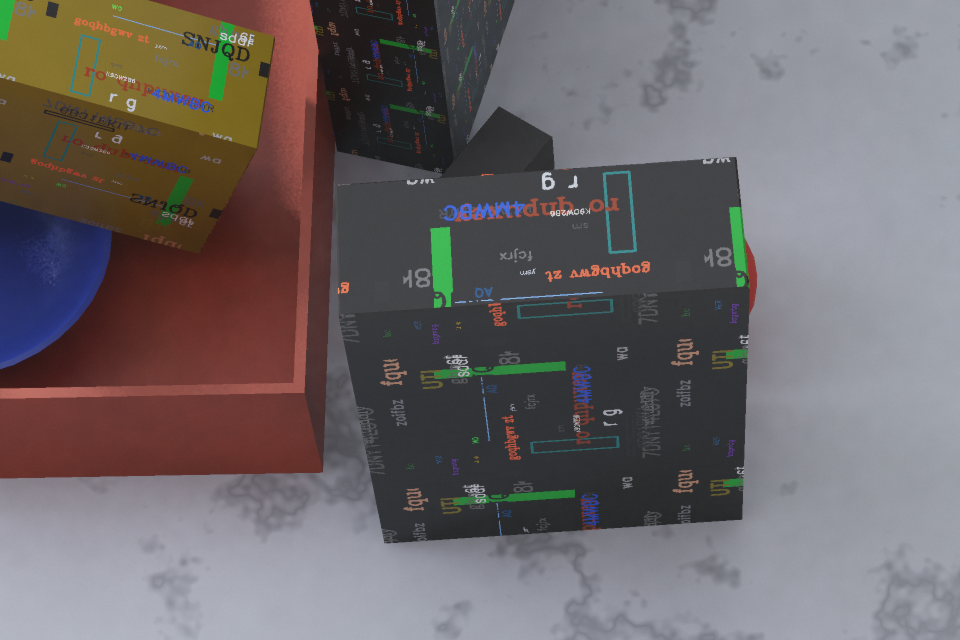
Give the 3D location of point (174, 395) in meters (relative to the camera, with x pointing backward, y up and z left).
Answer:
(-1.307, -0.031, 0.127)

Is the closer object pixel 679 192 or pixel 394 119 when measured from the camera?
pixel 679 192

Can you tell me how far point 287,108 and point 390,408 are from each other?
0.261m

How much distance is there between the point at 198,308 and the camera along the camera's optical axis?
1409mm

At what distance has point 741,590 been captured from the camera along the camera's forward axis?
133.0 cm

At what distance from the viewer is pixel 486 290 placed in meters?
1.176

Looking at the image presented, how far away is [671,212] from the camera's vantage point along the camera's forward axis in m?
1.188

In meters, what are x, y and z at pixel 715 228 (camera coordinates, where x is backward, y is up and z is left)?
(-1.183, 0.034, -0.089)

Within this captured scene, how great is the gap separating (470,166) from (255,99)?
4.57 inches

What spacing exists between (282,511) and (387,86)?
0.633 ft

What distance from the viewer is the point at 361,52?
136.7cm

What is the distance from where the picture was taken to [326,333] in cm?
139.6

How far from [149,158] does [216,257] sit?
0.294 ft

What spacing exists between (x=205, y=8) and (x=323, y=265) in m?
0.170

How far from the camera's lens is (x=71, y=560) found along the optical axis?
4.448 ft

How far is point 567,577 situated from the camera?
1338 mm

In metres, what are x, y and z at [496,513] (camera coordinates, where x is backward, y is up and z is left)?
(-1.329, -0.082, -0.007)

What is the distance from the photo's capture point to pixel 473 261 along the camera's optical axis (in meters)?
1.182

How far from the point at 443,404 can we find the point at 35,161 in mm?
235

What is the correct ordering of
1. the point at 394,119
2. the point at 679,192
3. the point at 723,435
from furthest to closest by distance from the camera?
the point at 394,119
the point at 723,435
the point at 679,192

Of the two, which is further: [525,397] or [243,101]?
[243,101]

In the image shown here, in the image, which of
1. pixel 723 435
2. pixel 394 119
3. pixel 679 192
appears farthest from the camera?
pixel 394 119
